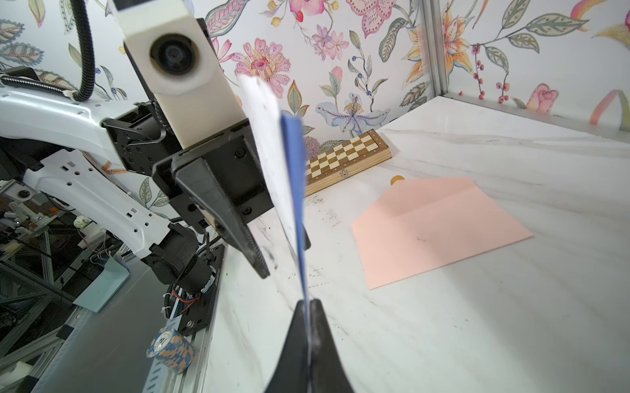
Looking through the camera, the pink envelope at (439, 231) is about 340 mm away.
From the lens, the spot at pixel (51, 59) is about 523 mm away.
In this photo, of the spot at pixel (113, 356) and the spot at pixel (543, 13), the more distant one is the spot at pixel (113, 356).
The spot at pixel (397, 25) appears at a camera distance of 604 mm.
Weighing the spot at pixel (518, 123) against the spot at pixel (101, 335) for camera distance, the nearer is the spot at pixel (518, 123).
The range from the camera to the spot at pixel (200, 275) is 458 mm.
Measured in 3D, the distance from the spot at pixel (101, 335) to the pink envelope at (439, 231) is 786 mm.
